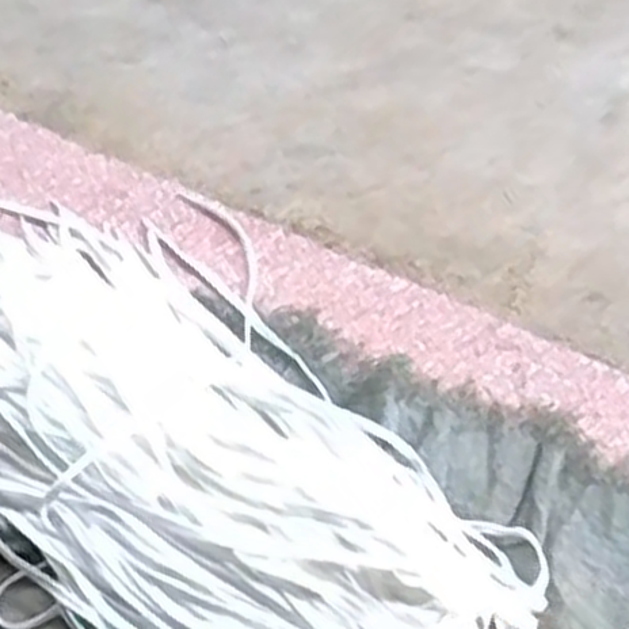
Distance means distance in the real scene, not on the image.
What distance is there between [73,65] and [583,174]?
584mm

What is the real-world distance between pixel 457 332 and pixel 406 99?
1.213 feet

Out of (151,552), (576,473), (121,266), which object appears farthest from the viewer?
(121,266)

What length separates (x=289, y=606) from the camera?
0.79 metres

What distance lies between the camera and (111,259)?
1.03 metres

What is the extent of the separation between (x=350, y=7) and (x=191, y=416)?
0.67 meters

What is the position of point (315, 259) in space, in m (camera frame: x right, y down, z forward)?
(0.001, -0.052, 1.052)

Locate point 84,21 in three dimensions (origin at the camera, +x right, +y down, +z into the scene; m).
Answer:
(-0.269, -0.343, 1.303)

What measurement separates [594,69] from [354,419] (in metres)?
0.63

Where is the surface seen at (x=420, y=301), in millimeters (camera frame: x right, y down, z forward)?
(101, -12, 1029)

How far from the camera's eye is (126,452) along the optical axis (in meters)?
0.86

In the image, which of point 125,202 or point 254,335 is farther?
point 125,202

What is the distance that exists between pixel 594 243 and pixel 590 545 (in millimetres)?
375

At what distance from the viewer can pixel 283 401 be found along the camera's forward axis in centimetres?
92.7

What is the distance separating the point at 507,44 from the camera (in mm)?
1329

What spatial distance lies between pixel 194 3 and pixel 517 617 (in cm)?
86.4

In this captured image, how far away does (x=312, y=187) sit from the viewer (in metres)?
1.16

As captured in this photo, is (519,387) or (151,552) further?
(519,387)

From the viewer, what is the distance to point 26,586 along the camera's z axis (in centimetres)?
83.8

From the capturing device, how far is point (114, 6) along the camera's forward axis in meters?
1.32

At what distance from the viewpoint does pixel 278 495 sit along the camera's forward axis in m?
0.85

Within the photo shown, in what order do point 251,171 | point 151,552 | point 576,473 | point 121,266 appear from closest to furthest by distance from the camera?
point 151,552 → point 576,473 → point 121,266 → point 251,171

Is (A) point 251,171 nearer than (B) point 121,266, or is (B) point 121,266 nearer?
(B) point 121,266
